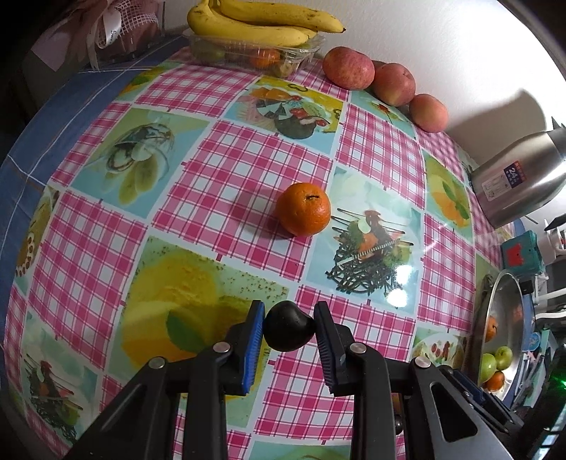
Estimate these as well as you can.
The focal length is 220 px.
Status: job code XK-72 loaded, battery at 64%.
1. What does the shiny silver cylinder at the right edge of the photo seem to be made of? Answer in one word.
Metal
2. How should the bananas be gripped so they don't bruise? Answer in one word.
Gently
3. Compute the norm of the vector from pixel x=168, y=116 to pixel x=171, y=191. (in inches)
Around 3.8 in
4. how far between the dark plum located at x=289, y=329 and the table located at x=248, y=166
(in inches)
Around 5.4 in
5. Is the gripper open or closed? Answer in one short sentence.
The gripper is partly open, with a gap between its black fingers.
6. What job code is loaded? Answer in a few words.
Job code XK-72
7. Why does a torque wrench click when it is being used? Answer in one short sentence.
It clicks to signal that the set torque has been reached.
